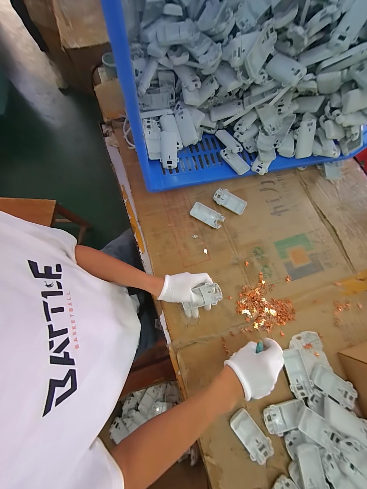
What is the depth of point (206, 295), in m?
0.376
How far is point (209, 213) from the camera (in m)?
0.462
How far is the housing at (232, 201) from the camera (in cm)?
48.4
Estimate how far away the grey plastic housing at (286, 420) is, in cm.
35.3
